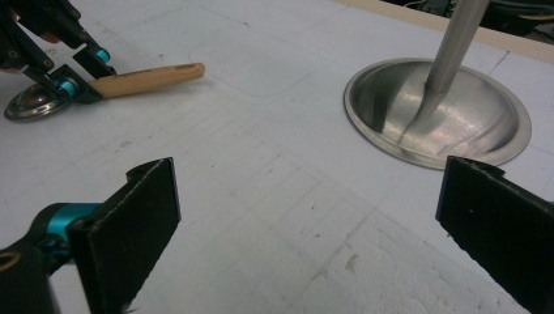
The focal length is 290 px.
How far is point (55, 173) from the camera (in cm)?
22.1
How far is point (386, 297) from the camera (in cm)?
14.9
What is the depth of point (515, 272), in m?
0.066
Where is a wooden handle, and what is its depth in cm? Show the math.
Position in the image: (137, 81)
Edges: (95, 89), (204, 70)
Size in pixels = √((204 − 95)² + (89 − 70)²) = 111 px
Real size ≈ 10.6 cm
Distance from the camera = focal length × real size / size in pixels = 290 × 10.6 / 111 = 27.7 cm
